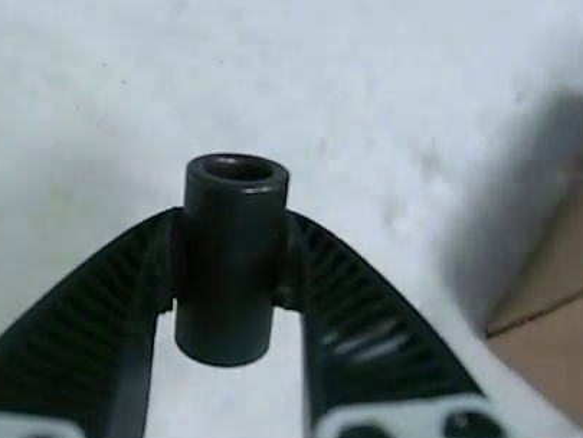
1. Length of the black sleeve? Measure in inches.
About 1.6 inches, I think.
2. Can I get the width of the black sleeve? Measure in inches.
0.8 inches or so.
